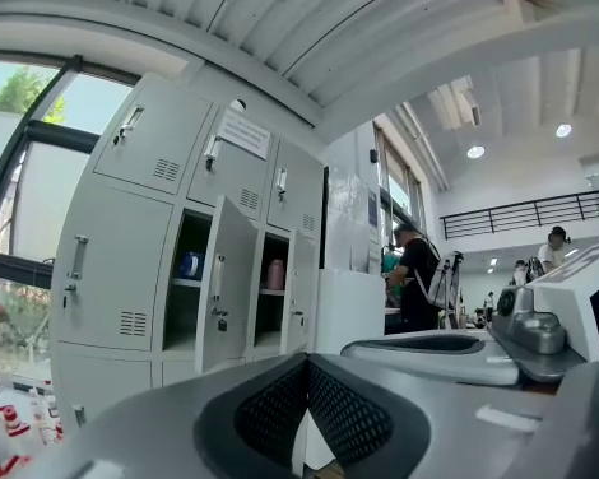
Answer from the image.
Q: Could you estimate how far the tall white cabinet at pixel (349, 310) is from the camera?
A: 0.907 meters
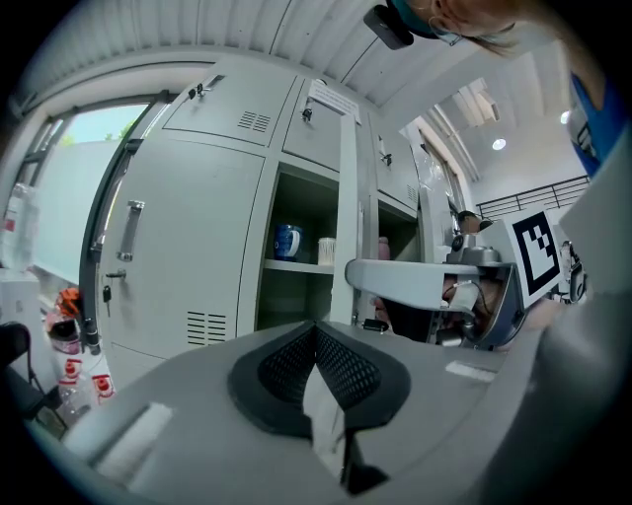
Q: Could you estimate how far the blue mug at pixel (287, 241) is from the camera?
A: 0.360 meters
